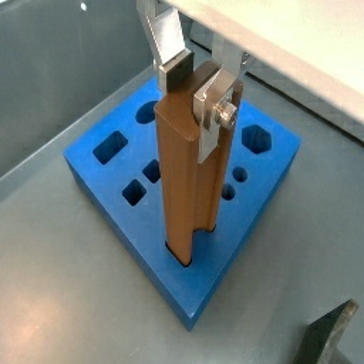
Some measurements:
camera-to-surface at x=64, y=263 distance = 271 mm.
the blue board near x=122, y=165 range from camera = 277 mm.
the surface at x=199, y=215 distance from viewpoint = 203 mm.
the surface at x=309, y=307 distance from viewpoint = 244 mm.
